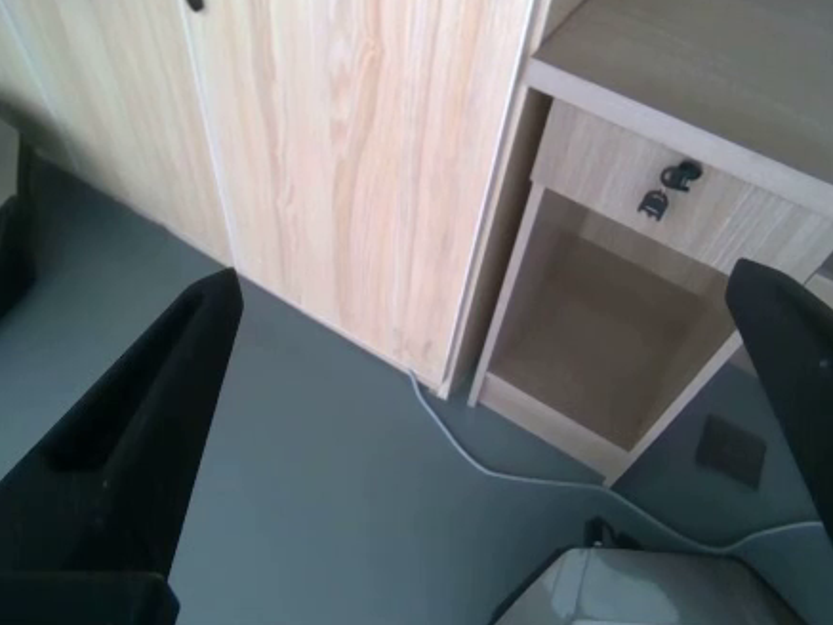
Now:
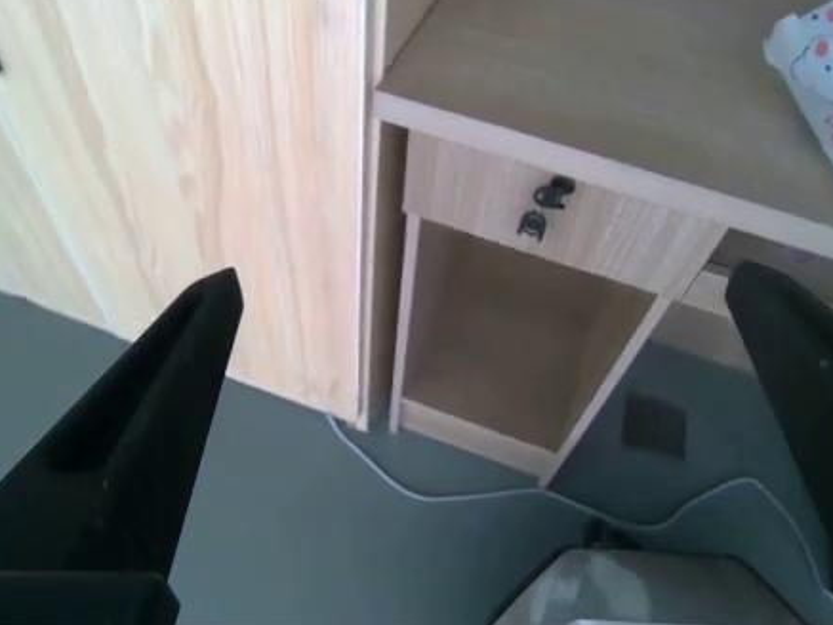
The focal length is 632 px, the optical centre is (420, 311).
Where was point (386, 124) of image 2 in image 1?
[532, 91]
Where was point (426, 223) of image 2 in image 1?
[549, 194]
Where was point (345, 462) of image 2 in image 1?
[422, 427]
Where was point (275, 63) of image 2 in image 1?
[444, 23]
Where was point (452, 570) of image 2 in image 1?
[507, 544]
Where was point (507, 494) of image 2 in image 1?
[572, 485]
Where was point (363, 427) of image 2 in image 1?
[443, 395]
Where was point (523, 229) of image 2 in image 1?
[643, 208]
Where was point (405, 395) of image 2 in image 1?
[490, 369]
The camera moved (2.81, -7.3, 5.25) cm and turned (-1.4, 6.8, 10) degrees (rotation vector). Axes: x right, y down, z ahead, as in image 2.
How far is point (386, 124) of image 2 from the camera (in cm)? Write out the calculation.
Same point in image 1: (532, 91)
Lens distortion: small
With the camera's turn undone = (532, 91) rotated by (1.4, -6.8, -10) degrees = (416, 66)
Disparity in y = 66 - 124 = -58 px
Pixels from centre = 66 - 311 = -245 px
Depth = (focal length * move down - pixels from centre * move ahead) / disparity = (632 * (-7.3) - (-245) * 5.25) / (-58) = (-4613.6 - (-1286.25)) / (-58) = -3327.35 / (-58) = 57.4 cm
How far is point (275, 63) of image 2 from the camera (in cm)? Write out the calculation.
Same point in image 1: (444, 23)
Lens distortion: small
With the camera's turn undone = (444, 23) rotated by (1.4, -6.8, -10) degrees = (316, 9)
Disparity in y = 9 - 63 = -54 px
Pixels from centre = 9 - 311 = -302 px
Depth = (focal length * move down - pixels from centre * move ahead) / disparity = (632 * (-7.3) - (-302) * 5.25) / (-54) = (-4613.6 - (-1585.5)) / (-54) = -3028.1 / (-54) = 56.1 cm
